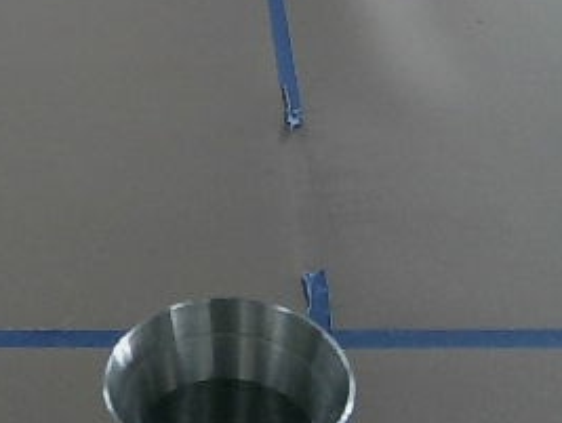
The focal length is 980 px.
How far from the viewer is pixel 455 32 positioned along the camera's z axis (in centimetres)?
60.0

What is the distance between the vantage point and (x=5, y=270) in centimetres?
39.9

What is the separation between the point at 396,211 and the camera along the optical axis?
444mm

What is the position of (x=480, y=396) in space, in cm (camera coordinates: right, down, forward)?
(6.8, 6.4, 35.1)

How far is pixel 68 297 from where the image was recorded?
0.39 meters

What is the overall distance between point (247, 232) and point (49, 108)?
154 millimetres

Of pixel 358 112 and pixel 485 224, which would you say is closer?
pixel 485 224

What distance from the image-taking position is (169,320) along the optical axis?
0.20 meters

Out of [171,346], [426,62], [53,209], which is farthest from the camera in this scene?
[426,62]

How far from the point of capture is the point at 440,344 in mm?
373

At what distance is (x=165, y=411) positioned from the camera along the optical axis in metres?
0.20

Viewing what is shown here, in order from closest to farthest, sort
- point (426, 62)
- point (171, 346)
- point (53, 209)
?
point (171, 346)
point (53, 209)
point (426, 62)

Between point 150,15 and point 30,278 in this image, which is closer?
point 30,278

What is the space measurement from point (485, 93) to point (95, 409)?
293 mm

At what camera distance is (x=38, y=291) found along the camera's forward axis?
0.39m

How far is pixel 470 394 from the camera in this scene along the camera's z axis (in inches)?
13.86

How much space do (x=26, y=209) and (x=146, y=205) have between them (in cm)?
5.5

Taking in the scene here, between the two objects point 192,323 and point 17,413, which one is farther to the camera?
point 17,413

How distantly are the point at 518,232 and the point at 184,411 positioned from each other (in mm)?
259

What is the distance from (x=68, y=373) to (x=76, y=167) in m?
0.14

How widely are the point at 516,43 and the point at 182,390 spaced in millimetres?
433

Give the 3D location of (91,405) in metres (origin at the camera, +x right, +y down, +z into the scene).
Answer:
(-0.066, 0.068, 0.339)

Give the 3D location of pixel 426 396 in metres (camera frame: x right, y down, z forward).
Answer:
(0.050, 0.064, 0.350)
